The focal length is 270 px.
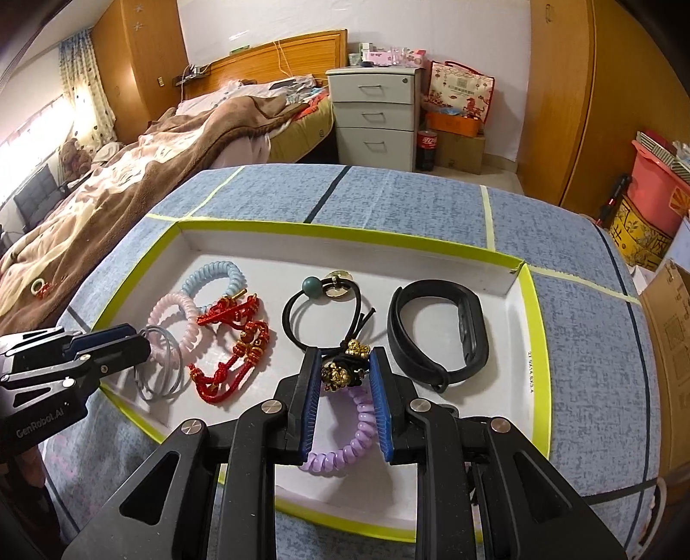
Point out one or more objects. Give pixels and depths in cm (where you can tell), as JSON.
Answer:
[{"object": "green bead", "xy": [312, 286], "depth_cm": 16.3}, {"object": "black wristband", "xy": [436, 336], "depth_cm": 14.5}, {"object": "purple coil tie", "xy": [343, 452]}]

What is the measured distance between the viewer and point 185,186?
1.052 ft

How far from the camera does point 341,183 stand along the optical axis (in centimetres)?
26.3

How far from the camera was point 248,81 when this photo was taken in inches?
51.20

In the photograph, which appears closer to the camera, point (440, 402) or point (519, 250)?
point (440, 402)

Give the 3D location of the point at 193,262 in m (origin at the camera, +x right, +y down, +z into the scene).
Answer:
(-0.133, -0.024, 0.209)

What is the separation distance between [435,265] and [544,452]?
124 millimetres

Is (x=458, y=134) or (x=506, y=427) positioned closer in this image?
(x=506, y=427)

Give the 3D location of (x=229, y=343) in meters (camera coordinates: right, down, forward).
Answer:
(-0.071, 0.034, 0.152)

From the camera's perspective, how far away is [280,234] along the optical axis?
0.18 metres

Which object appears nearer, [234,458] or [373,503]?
[234,458]

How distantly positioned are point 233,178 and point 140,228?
0.14 meters

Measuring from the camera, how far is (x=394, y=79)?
839mm

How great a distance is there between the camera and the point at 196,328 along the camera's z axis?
149mm

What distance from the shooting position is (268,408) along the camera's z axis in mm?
77

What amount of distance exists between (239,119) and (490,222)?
0.81 metres

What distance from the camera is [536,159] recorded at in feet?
2.88
